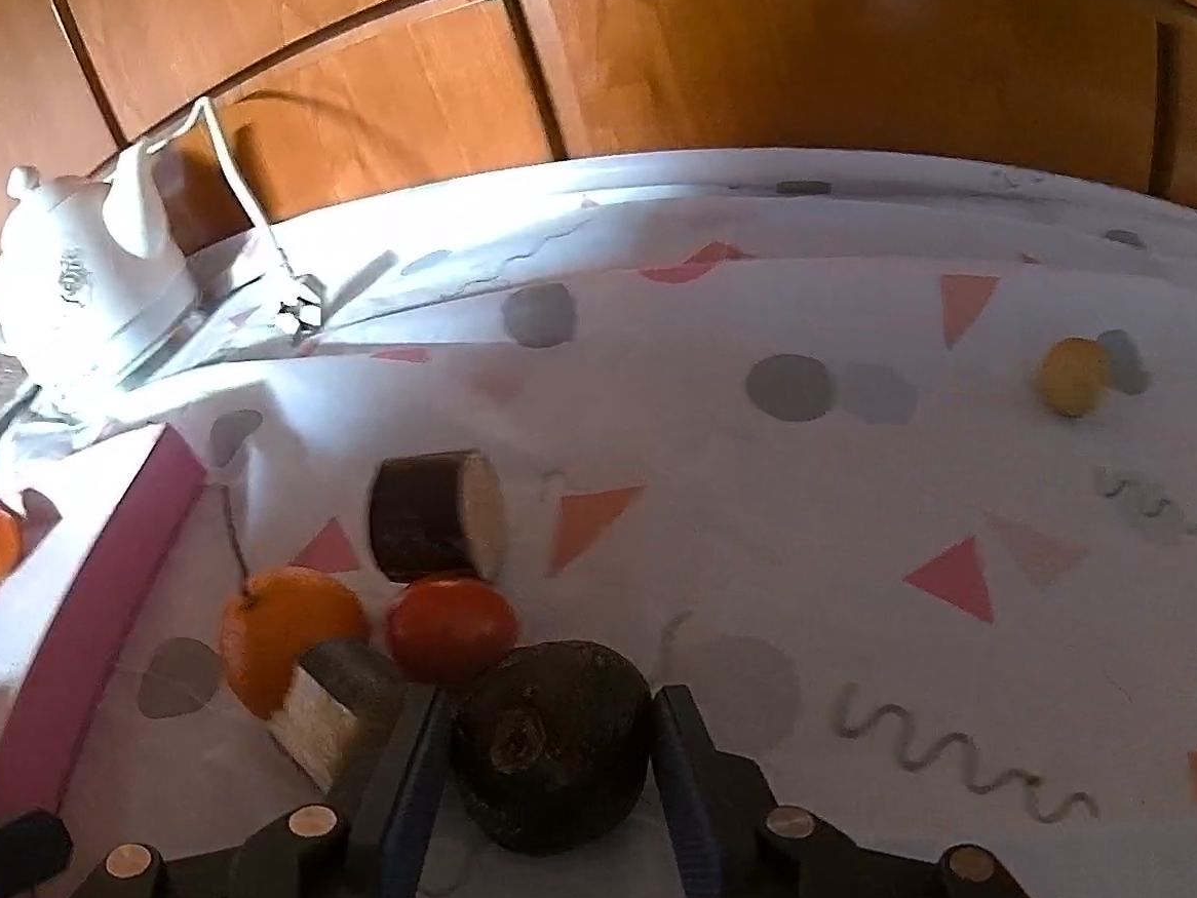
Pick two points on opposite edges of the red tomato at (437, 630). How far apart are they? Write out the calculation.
Physical size ≈ 3.0 cm
Edge pixels: (385, 630), (517, 630)
Apparent size = 517 − 385 = 132 px
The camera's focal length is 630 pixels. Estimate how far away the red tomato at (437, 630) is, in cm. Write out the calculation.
Distance = focal length × physical size ÷ apparent size = 630 × 3.0 ÷ 132 = 14.3 cm
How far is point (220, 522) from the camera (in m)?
0.216
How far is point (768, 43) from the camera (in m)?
0.250
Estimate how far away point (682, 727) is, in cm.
10.3
